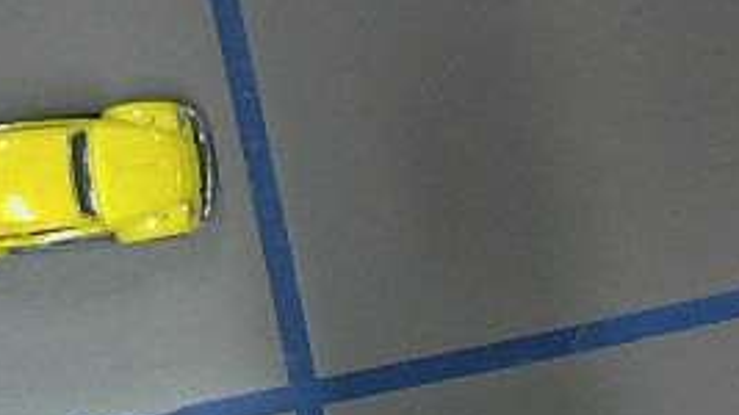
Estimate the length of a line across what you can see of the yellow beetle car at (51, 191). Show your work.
Actual span ≈ 4.1 cm
Endpoints: (44, 123), (58, 244)
Span in the image = √((58 − 44)² + (244 − 123)²) = 122 px
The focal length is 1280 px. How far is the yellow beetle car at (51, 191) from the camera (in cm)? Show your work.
Distance = focal length × actual span / span in the image = 1280 × 4.1 / 122 = 43.0 cm
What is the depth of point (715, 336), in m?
0.464
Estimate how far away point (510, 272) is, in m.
0.463
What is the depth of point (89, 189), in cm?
43.2
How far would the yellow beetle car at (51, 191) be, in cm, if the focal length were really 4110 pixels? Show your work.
Distance = focal length × actual span / span in the image = 4110 × 4.1 / 122 = 138.1 cm
